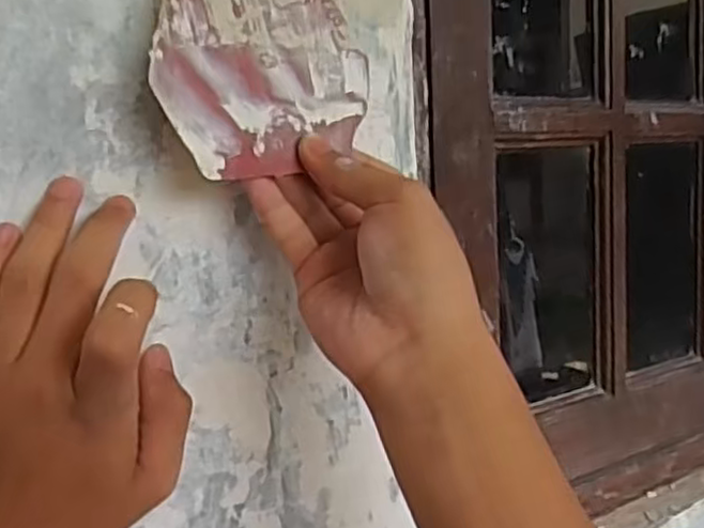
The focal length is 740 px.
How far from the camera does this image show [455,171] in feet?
1.53

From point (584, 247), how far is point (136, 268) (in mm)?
352

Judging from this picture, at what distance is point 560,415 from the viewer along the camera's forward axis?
0.53m

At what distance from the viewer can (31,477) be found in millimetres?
280

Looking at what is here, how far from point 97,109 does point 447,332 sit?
176 mm

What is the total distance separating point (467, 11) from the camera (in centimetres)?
46.1

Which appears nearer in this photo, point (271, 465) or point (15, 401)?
point (15, 401)

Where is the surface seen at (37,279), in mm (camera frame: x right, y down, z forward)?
(-117, 6, 289)

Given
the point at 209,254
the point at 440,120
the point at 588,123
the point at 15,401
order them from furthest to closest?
1. the point at 588,123
2. the point at 440,120
3. the point at 209,254
4. the point at 15,401

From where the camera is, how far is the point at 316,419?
0.39 meters

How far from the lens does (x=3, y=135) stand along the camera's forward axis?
0.999ft

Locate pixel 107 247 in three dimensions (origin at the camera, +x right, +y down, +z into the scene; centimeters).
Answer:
(-9.7, -0.7, 30.4)

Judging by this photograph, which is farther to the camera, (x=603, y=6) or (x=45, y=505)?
(x=603, y=6)

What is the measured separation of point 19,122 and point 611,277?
0.42 metres

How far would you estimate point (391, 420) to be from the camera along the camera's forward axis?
283 mm

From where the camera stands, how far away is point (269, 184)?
1.079 feet

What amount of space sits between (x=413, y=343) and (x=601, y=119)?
0.33 metres

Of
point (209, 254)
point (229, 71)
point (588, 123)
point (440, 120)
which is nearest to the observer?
point (229, 71)

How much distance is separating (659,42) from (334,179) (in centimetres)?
39.6

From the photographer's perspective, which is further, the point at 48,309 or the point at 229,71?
the point at 229,71

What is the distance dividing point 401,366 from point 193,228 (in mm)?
129

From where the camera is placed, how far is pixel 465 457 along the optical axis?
269 mm

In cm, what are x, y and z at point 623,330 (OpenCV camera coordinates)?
(21.2, 5.2, 56.5)
